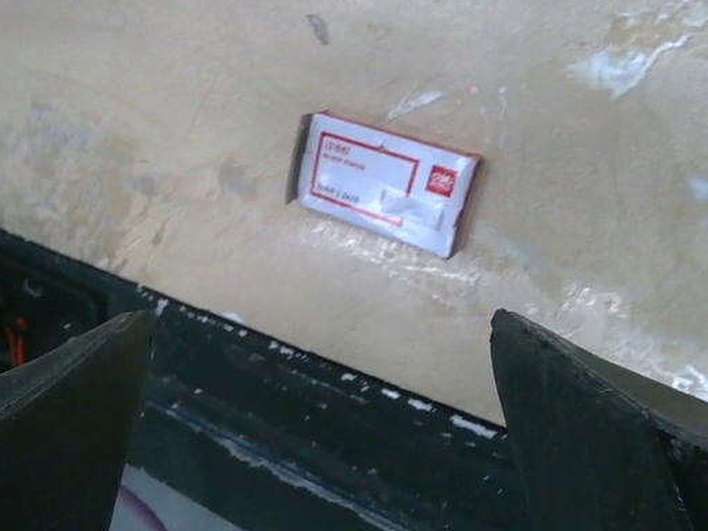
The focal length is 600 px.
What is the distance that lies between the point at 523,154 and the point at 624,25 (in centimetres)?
5.1

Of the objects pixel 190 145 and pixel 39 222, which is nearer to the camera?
pixel 190 145

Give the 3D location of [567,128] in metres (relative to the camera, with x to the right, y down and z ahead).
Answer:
(0.073, -0.047, 0.209)

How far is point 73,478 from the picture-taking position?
0.100 m

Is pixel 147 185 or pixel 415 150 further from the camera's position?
pixel 147 185

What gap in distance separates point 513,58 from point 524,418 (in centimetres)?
13.6

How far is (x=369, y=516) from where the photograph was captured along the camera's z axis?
27.6 cm

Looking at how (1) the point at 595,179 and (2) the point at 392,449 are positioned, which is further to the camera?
(2) the point at 392,449

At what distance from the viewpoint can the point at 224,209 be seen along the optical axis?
281 millimetres

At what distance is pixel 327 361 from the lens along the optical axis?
27.6 centimetres

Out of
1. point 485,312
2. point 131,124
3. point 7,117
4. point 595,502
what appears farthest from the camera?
point 7,117

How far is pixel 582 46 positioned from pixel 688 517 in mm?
169

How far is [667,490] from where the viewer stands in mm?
75

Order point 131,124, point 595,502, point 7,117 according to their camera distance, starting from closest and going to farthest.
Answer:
point 595,502 < point 131,124 < point 7,117

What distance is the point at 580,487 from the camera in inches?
3.97

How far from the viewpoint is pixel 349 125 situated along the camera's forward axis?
233mm

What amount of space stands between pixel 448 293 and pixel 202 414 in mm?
154

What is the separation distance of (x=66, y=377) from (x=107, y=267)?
243mm

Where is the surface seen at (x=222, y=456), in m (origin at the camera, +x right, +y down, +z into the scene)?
(-0.069, 0.099, 0.309)

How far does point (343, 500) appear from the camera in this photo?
282 millimetres

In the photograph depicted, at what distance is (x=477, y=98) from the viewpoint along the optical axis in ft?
0.720

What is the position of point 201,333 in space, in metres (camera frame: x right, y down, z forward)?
(-0.078, 0.035, 0.302)

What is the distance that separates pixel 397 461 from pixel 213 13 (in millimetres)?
215
